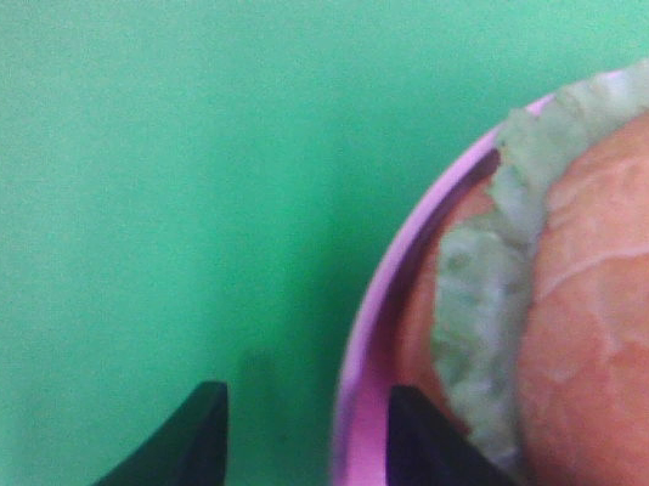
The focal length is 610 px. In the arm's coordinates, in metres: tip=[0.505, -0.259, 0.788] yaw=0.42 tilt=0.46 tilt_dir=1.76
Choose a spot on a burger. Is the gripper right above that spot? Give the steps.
Burger: pixel (604, 329)
Where the gripper would land: (302, 411)
Gap right in the image ≈ 0.035 m
Gap up in the image ≈ 0.020 m
Image right, in the arm's axes = (cos(yaw), sin(yaw)) = (cos(0.42), sin(0.42)) = (0.913, 0.408)
Image up, in the arm's axes = (-sin(yaw), cos(yaw)) = (-0.408, 0.913)
Move = gap right · image right + gap up · image up = 0.035 · (0.913, 0.408) + 0.020 · (-0.408, 0.913) = (0.024, 0.033) m
Goal = tip + move = (0.505, -0.259) + (0.024, 0.033) = (0.529, -0.226) m
Length of the move = √(0.024² + 0.033²) = 0.041 m
Lined up (within 0.02 m)? 0.041 ≥ 0.02, so no
